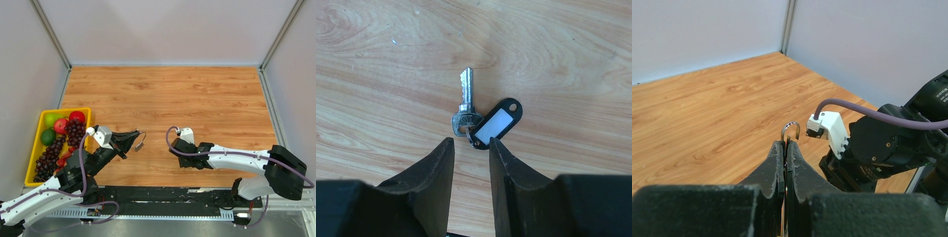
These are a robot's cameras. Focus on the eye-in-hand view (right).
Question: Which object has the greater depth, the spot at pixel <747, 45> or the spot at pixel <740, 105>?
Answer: spot at pixel <747, 45>

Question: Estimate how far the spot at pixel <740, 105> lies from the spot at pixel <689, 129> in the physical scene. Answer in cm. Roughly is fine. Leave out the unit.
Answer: 16

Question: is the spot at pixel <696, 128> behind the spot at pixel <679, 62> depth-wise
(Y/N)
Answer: N

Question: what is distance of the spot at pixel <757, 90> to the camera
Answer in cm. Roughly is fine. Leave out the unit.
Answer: 70

